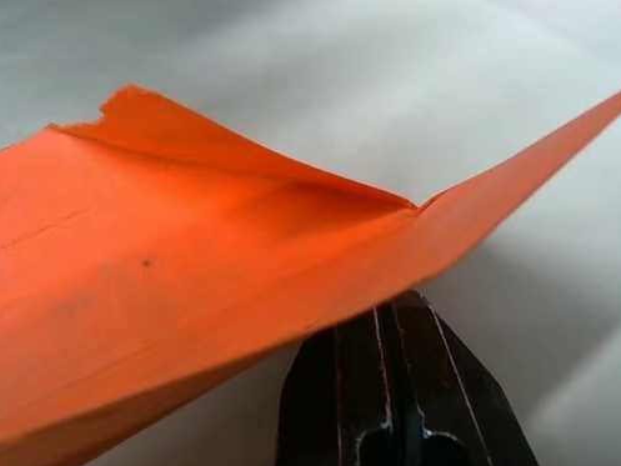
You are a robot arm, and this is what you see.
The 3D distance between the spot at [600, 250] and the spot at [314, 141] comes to 0.08 m.
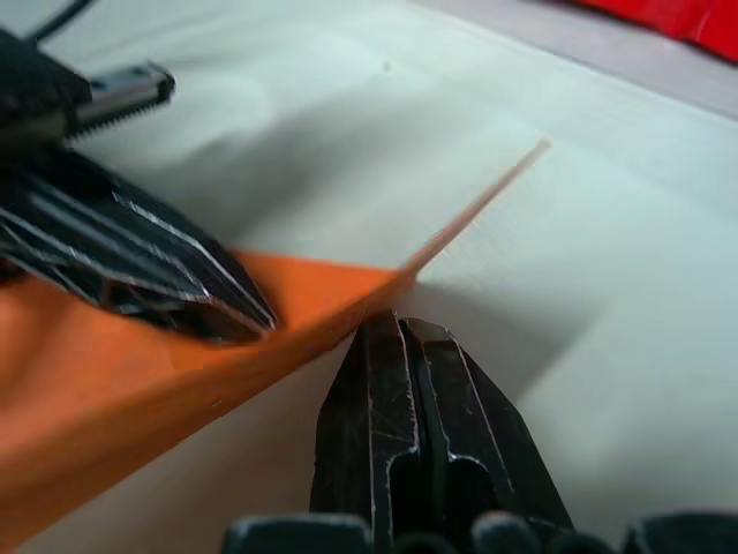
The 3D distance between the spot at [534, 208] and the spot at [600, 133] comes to 0.05 m.
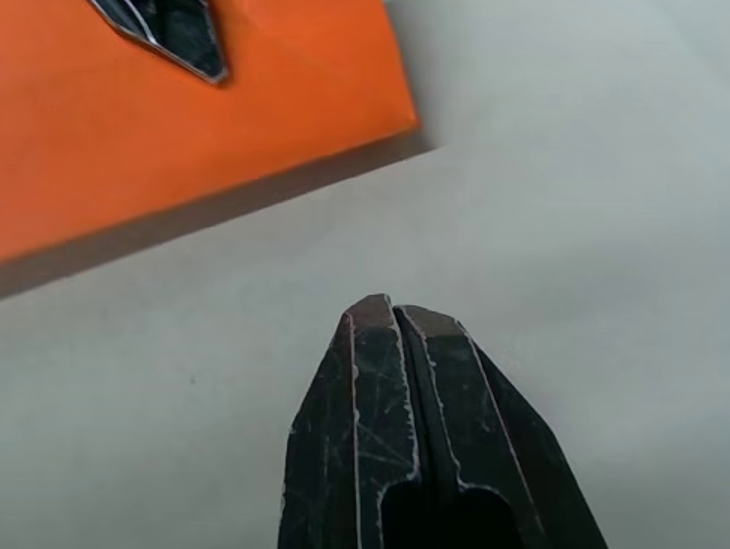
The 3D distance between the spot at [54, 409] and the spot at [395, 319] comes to 0.10 m.
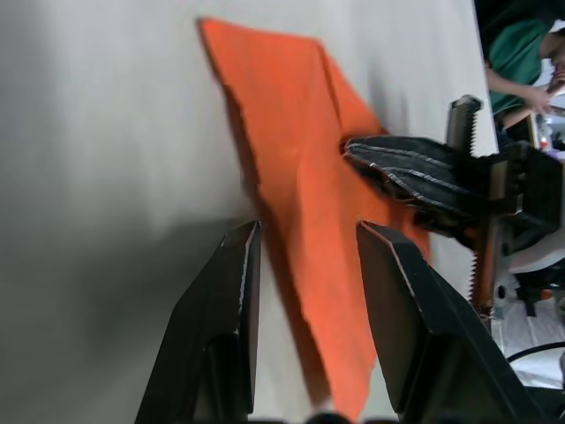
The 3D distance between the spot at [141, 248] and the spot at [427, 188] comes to 0.12 m.
